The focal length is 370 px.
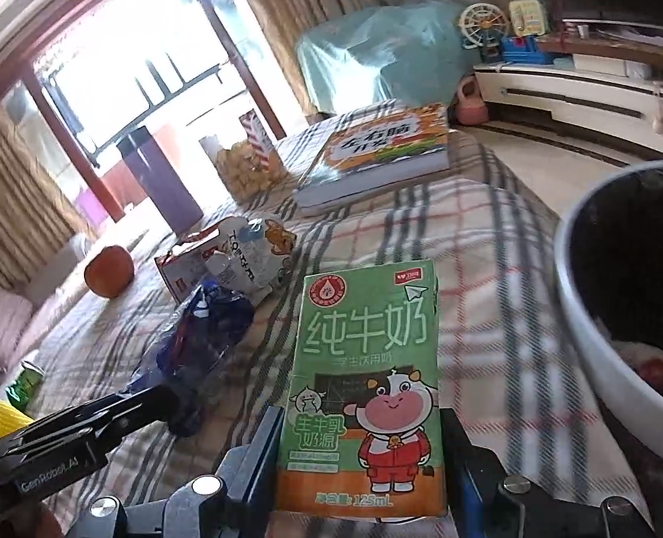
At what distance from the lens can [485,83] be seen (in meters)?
1.520

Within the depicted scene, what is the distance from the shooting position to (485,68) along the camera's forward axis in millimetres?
1463

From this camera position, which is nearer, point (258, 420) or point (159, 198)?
point (258, 420)

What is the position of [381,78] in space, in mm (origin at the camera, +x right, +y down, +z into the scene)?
(213, -901, 1534)

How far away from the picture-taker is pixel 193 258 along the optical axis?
0.920 ft

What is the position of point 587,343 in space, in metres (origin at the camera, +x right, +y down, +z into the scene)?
(0.097, 0.025, 0.112)

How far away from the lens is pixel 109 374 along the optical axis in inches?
12.65

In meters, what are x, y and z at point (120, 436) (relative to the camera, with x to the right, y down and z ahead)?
(-0.115, 0.084, 0.156)

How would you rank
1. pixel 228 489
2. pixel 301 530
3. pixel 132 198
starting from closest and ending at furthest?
1. pixel 228 489
2. pixel 301 530
3. pixel 132 198

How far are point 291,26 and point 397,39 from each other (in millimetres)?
892

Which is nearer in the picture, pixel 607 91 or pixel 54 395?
pixel 54 395

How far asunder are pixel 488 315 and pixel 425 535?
0.343 ft

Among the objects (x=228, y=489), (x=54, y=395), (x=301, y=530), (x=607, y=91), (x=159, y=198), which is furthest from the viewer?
(x=607, y=91)

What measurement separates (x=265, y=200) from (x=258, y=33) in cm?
236.5

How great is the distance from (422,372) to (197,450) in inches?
6.51

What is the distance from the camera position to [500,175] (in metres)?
0.278

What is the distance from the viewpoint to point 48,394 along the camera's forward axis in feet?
1.273

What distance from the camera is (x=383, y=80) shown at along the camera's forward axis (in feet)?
5.031

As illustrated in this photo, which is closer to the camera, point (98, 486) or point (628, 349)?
point (628, 349)

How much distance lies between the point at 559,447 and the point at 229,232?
0.835 ft

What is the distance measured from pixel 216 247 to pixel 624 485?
0.303m

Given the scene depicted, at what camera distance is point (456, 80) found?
1578mm

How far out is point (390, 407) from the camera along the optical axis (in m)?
0.093
